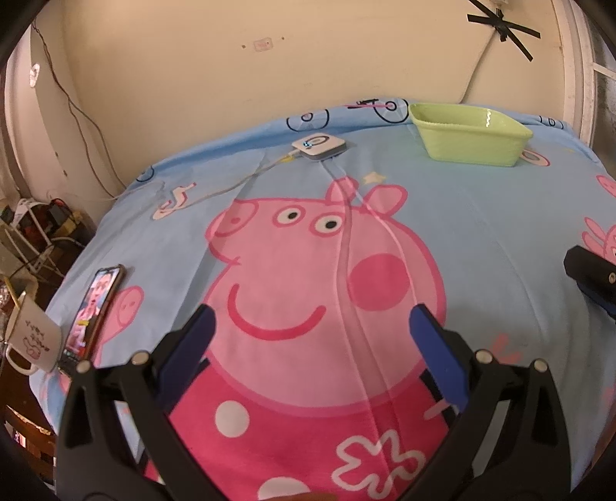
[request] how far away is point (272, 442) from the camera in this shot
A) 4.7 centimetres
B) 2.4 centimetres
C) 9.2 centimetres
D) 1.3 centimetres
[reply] C
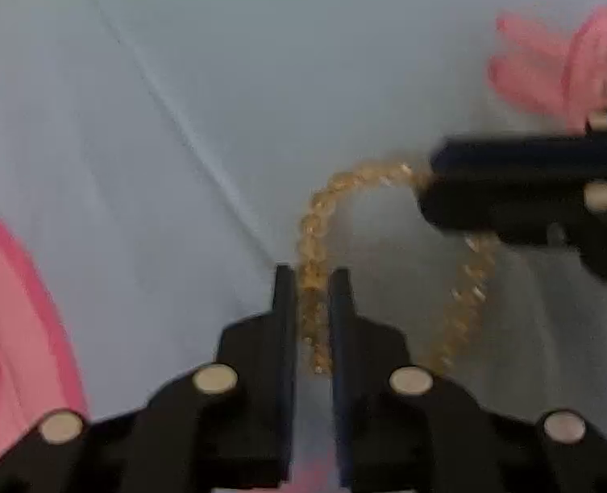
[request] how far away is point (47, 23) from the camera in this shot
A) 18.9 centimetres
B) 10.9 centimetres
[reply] A
